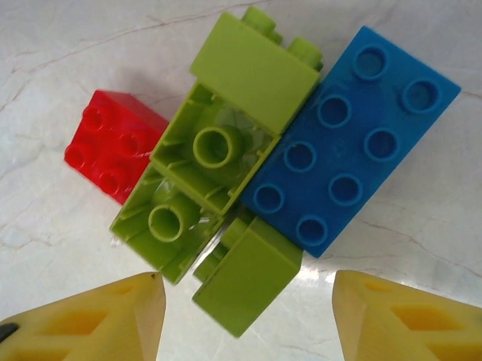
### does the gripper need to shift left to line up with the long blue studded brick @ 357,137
No

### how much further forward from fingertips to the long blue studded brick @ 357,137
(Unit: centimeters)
About 1.9 centimeters

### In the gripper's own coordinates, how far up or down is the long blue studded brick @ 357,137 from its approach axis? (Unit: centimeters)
Up by 3.9 centimeters

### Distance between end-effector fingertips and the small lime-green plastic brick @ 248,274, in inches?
About 0.2 inches

